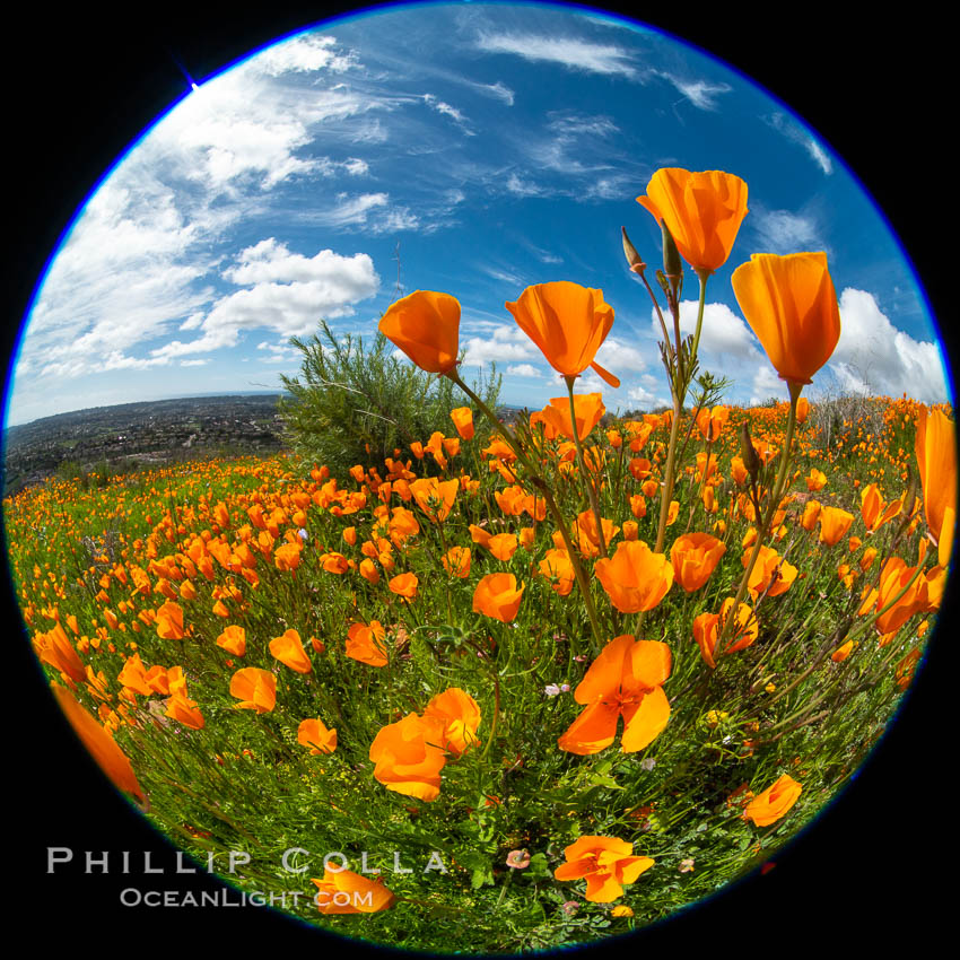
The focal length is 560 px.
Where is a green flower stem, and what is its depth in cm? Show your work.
Position in the image: (549, 505)
Opposite edges: (454, 367), (601, 647)
Size in the image = √((601 − 454)² + (647 − 367)²) = 316 px
Physical size ≈ 11.9 cm
Depth = focal length × physical size / size in the image = 560 × 11.9 / 316 = 21.1 cm
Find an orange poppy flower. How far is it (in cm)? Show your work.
Position in the image: (937, 477)
Opposite edges: (933, 410), (944, 566)
Size in the image = √((944 − 933)² + (566 − 410)²) = 156 px
Physical size ≈ 5.0 cm
Depth = focal length × physical size / size in the image = 560 × 5.0 / 156 = 17.9 cm
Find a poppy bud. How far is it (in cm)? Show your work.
Position in the image: (670, 254)
Opposite edges: (663, 220), (675, 278)
Size in the image = √((675 − 663)² + (278 − 220)²) = 59 px
Physical size ≈ 2.2 cm
Depth = focal length × physical size / size in the image = 560 × 2.2 / 59 = 20.9 cm
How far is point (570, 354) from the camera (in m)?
0.206
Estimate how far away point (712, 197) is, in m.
0.191
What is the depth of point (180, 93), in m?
0.250
